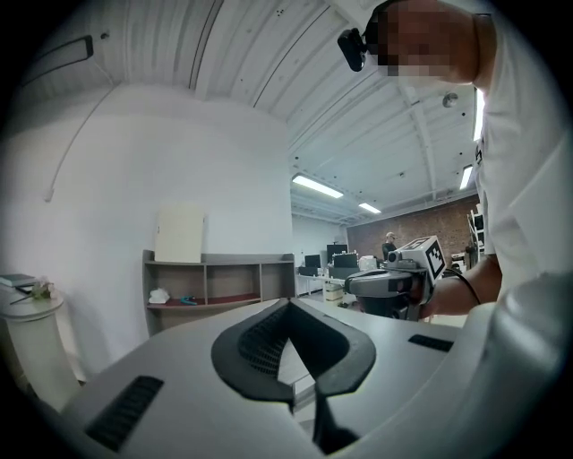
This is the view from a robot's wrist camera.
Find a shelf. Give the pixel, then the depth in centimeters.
(215, 291), 72.7 centimetres

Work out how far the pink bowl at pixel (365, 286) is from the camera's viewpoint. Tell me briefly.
I don't see the pink bowl anywhere in the frame.

